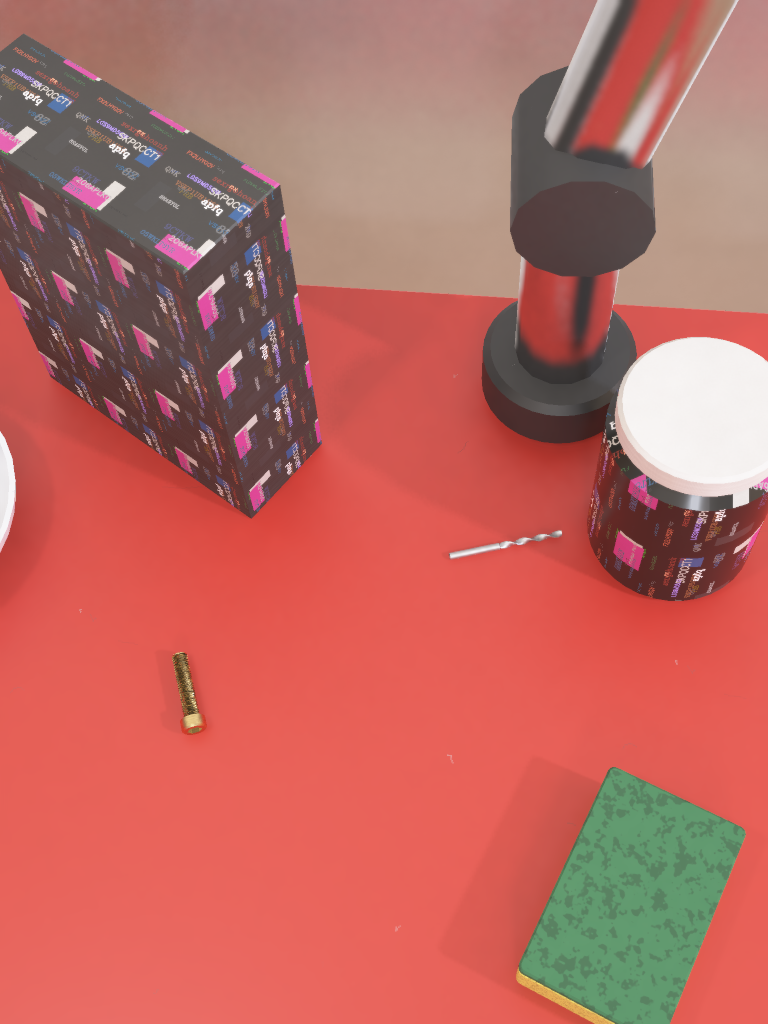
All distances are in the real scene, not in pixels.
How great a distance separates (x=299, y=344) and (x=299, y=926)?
0.891 ft

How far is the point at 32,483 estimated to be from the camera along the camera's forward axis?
714 millimetres

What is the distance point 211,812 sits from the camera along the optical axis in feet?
2.038

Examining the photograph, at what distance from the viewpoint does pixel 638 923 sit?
1.832 feet

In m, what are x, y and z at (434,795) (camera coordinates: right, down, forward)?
(0.024, 0.134, 0.620)

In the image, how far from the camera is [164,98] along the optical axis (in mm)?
803

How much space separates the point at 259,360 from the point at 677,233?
37.0 cm

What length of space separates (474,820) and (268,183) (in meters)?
0.303

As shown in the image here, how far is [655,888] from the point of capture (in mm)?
565

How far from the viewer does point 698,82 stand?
74.6 cm

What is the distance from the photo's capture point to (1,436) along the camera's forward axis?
68.0 centimetres

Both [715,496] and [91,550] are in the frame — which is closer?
[715,496]

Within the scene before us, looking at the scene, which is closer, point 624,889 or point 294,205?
point 624,889

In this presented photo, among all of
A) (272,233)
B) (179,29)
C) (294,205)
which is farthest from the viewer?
(294,205)

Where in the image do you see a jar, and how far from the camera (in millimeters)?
(682, 469), 563 millimeters

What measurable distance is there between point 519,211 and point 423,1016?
352 mm

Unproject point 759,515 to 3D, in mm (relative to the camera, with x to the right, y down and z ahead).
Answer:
(172, 2, 600)

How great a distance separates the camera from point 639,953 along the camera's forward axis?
552mm
